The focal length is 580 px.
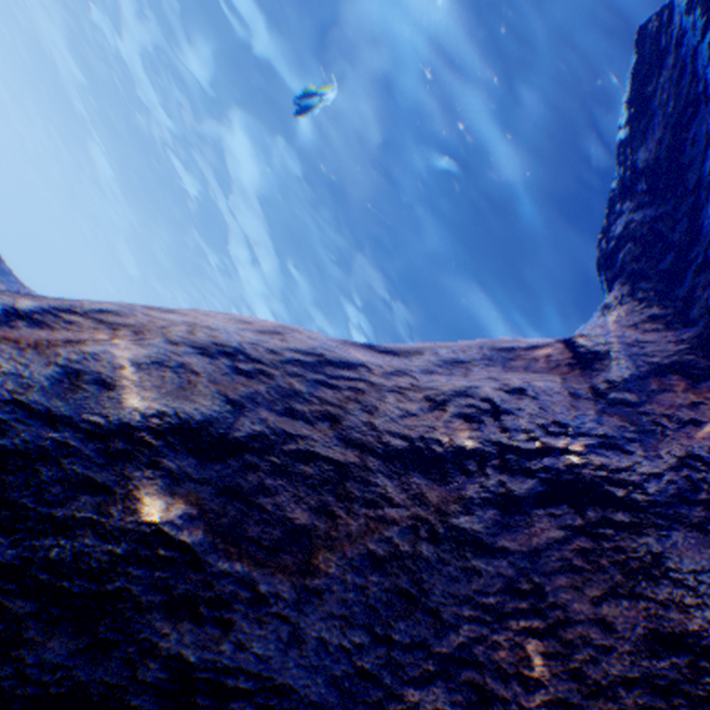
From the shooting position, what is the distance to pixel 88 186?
44920 mm

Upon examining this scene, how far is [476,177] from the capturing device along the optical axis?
36.5ft

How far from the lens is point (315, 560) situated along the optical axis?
1.93 metres

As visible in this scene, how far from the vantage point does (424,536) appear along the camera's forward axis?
2.08 meters

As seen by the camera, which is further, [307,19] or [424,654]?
[307,19]

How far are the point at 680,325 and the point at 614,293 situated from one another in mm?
556

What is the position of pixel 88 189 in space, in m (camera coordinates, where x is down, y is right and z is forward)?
(-11.08, -18.51, 45.64)

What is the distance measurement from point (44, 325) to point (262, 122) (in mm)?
16403

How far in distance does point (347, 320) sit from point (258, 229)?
5.17 m

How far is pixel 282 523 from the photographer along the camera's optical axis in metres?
1.98

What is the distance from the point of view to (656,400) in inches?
101

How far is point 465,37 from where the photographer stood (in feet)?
32.8

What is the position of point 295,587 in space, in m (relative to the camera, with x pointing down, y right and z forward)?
(0.78, -0.19, 1.86)

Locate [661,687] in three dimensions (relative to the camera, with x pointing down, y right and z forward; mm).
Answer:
(1068, 987, 1638)

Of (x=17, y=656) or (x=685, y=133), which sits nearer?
(x=17, y=656)

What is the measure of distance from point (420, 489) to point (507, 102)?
9058 mm

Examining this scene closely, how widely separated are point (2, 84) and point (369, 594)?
2430 inches

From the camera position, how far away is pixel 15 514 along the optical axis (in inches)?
71.8

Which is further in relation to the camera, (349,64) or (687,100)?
(349,64)

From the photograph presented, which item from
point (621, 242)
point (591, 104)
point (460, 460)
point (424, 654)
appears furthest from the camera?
point (591, 104)

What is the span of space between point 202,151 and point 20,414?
22.2 m

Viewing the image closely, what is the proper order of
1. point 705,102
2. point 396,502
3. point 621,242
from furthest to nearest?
point 621,242 → point 705,102 → point 396,502

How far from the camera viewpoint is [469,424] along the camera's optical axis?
2.52 meters
